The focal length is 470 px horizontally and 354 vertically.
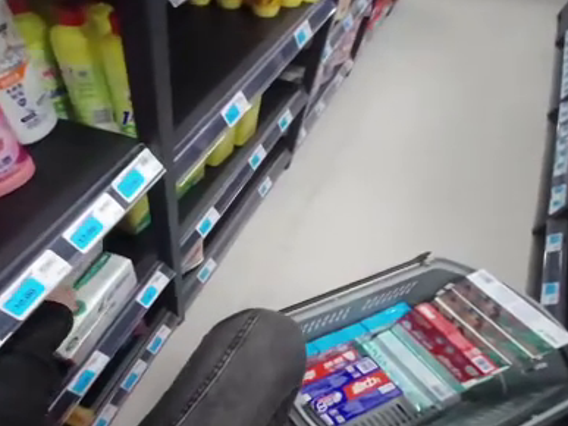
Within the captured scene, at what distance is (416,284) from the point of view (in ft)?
3.275

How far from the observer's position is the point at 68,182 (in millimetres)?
490

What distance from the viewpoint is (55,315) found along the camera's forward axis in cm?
46.9

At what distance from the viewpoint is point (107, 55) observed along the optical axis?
1.487 feet

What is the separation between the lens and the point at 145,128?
0.491 m
